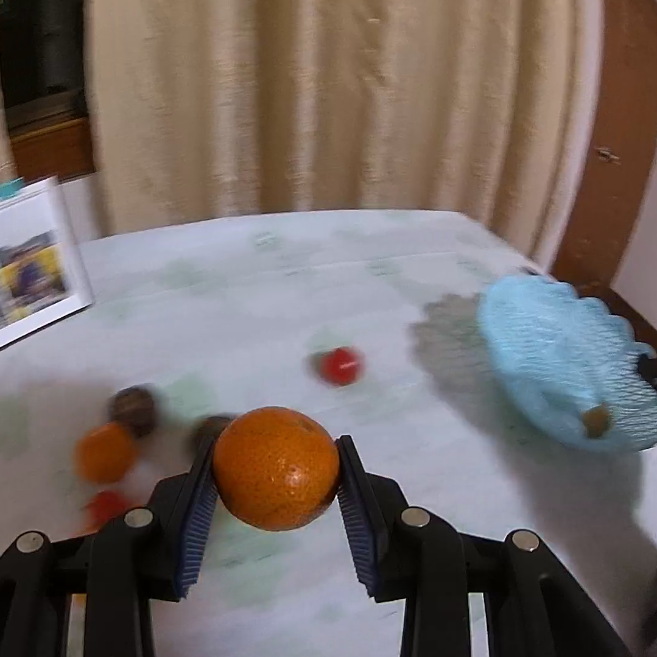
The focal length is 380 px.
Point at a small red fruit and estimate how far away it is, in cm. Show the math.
Position in the image: (340, 365)
Opposite edges: (340, 347), (340, 385)
Span in the image = 385 − 347 = 38 px
Actual span ≈ 2.9 cm
Distance = focal length × actual span ÷ span in the image = 380 × 2.9 ÷ 38 = 29.0 cm
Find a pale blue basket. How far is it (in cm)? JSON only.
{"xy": [562, 357], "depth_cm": 30.7}
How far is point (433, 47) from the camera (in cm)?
55.0
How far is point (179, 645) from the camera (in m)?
0.147
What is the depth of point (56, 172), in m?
0.555
